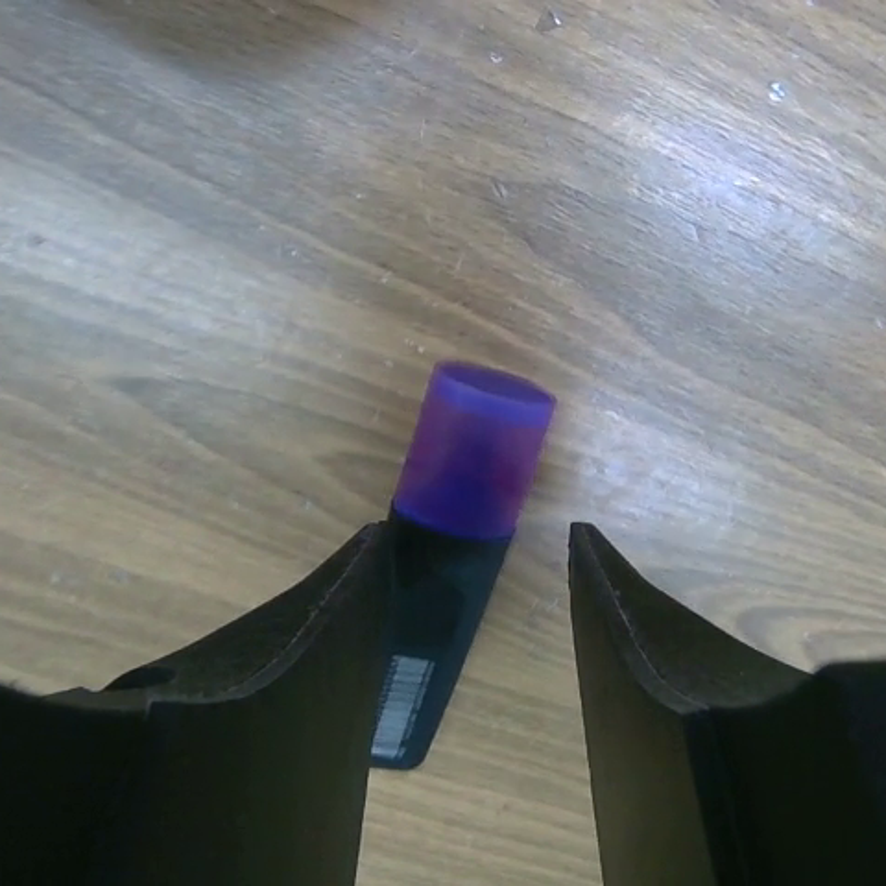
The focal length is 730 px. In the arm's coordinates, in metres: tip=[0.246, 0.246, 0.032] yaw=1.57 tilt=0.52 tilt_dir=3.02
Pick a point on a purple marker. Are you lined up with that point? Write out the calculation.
Purple marker: at (486, 419)
Where the gripper would land: (478, 537)
Gap right in the image ≈ 0.003 m
Gap up in the image ≈ 0.026 m
Image right, in the arm's axes = (cos(yaw), sin(yaw)) = (cos(1.57), sin(1.57)) = (0.001, 1.000)
Image up, in the arm's axes = (-sin(yaw), cos(yaw)) = (-1.000, 0.001)
Move = gap right · image right + gap up · image up = 0.003 · (0.001, 1.000) + 0.026 · (-1.000, 0.001) = (-0.026, 0.003) m
Target = tip + move = (0.246, 0.246) + (-0.026, 0.003) = (0.220, 0.249) m
Distance to move = √((-0.026)² + 0.003²) = 0.026 m
Lined up (within 0.02 m)? 0.026 ≥ 0.02, so no
